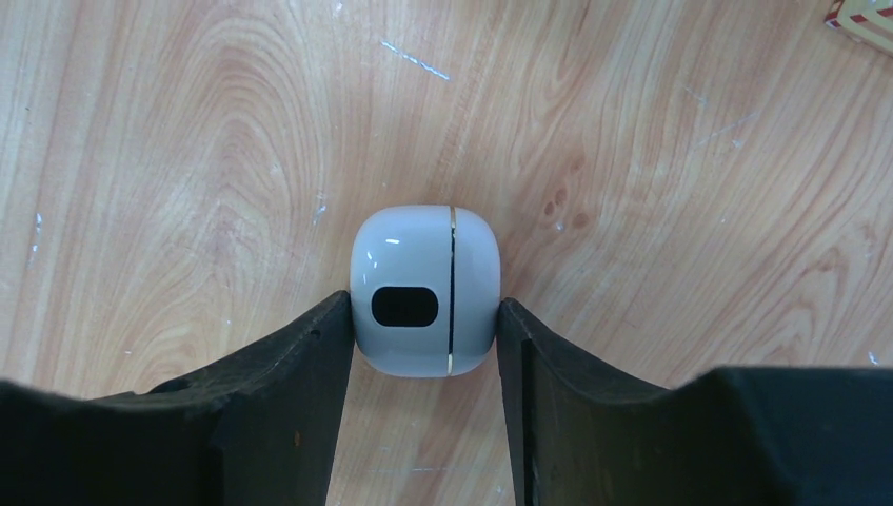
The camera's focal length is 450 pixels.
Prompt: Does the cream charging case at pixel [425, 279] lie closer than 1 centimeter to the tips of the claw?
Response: No

